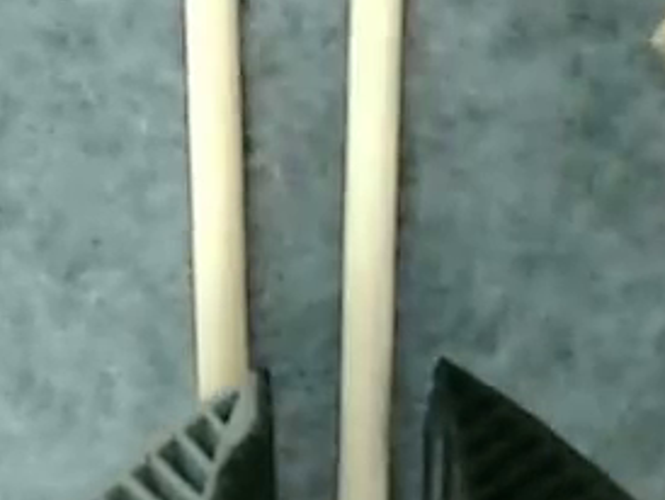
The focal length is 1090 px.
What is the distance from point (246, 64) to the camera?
0.405 feet

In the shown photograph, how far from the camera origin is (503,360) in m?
0.128

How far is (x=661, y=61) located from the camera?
0.415ft

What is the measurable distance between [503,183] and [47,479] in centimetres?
6.2

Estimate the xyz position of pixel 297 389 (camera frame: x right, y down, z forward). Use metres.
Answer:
(-0.004, 0.016, 0.127)

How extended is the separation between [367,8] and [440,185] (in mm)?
22

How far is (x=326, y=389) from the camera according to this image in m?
0.127

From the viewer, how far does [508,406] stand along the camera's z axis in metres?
0.118

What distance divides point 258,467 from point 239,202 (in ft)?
0.096

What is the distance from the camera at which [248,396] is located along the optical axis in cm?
12.0

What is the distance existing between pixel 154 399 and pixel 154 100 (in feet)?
0.110

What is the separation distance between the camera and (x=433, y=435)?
12.1 centimetres

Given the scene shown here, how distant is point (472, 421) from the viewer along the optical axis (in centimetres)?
11.5

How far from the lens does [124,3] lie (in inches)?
4.80

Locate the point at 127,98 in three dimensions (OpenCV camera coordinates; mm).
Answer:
(-22, -17, 123)

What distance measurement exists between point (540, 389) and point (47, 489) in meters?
0.058

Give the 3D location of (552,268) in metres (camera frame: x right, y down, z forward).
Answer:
(0.026, 0.002, 0.128)

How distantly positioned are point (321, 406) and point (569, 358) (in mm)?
30
